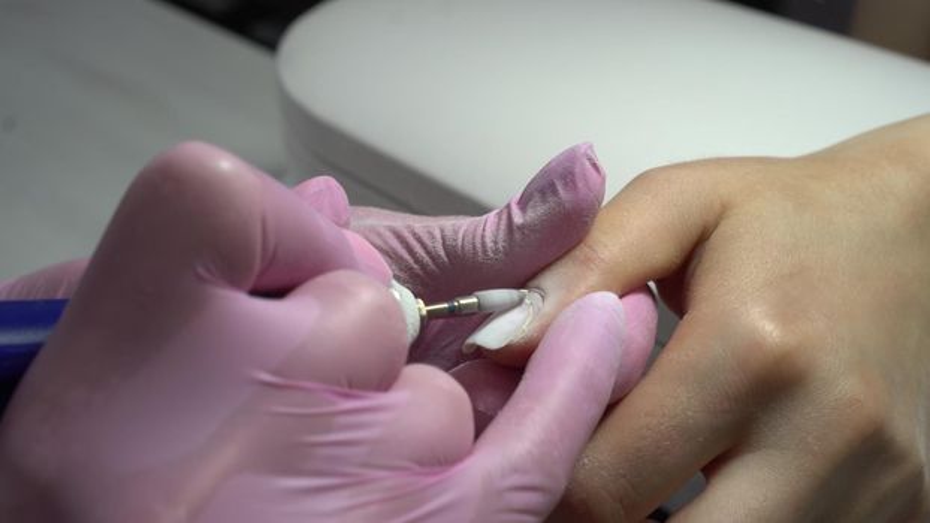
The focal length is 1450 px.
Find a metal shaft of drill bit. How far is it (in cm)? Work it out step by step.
Location: (452, 308)
Edge pixels: (420, 313), (479, 304)
Size in pixels = √((479 - 420)² + (313 - 304)²) = 60 px
True size ≈ 1.3 cm
Distance = focal length · true size / size in pixels = 1450 · 1.3 / 60 = 31.4 cm
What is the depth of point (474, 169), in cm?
41.9
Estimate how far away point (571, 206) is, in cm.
33.3
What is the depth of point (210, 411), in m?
0.27
